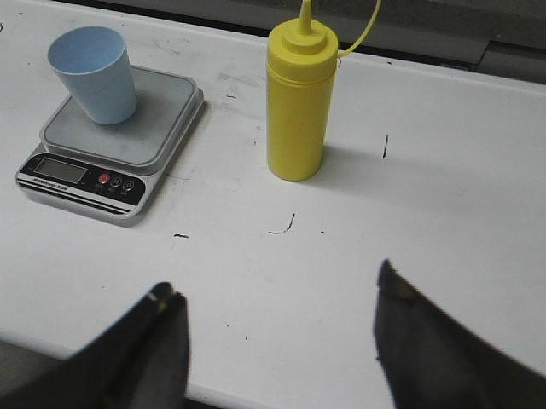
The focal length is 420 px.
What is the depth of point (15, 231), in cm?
43.9
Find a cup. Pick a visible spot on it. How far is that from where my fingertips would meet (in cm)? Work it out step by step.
Where the fingertips would meet: at (281, 309), depth ≈ 11.7 cm
Cup: at (88, 57), depth ≈ 45.1 cm
Ahead = object depth − fingertip depth = 45.1 − 11.7 = 33.4 cm
Right of the fingertips ≈ -19.7 cm
Down from the fingertips ≈ -17.8 cm
Total distance = √(ahead² + right² + down²) = √(33.4² + (-19.7)² + (-17.8)²) = 42.7 cm
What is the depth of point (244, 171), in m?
0.485
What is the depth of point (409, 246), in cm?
43.1
